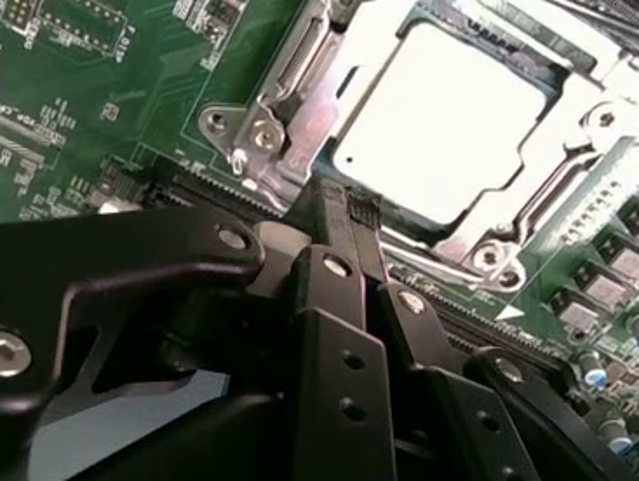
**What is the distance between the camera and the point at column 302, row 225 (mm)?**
152 mm

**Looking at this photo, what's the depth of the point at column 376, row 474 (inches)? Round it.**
3 in

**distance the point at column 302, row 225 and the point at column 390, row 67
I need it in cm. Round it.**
4 cm

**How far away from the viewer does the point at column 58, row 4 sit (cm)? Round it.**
16 cm

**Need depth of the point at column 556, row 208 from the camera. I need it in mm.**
185 mm

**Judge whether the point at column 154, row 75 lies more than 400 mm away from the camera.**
no

